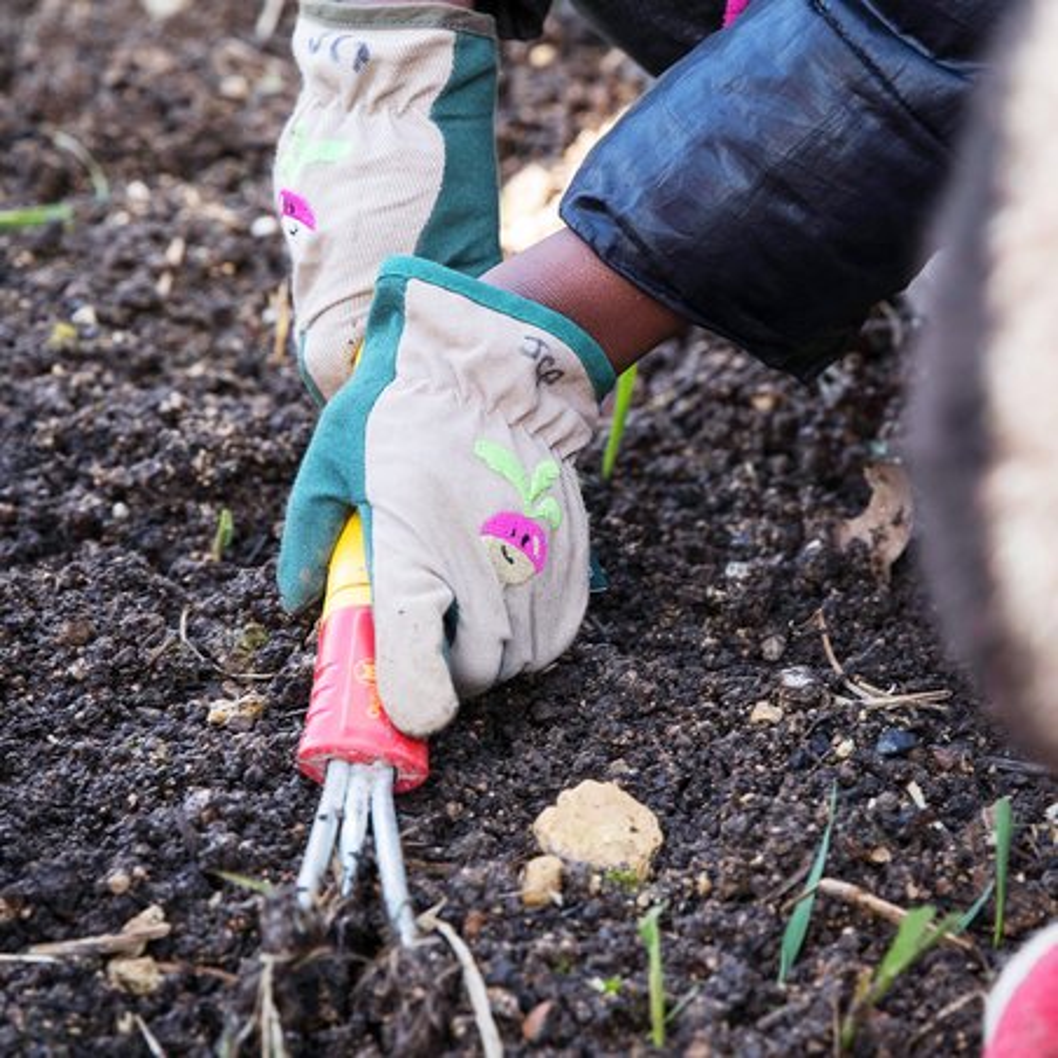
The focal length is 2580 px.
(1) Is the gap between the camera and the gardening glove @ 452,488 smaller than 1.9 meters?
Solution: yes
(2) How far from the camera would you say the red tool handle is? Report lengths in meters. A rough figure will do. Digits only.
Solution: 0.79
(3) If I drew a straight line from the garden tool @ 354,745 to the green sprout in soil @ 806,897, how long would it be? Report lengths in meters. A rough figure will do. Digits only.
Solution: 0.14
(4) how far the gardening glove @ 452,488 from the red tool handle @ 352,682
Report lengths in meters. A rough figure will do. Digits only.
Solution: 0.07
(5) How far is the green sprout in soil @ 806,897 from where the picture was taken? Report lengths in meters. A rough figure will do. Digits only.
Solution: 0.76
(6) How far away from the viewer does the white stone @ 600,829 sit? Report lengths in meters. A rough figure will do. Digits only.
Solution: 0.78
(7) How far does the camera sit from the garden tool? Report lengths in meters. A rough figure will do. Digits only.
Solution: 0.78
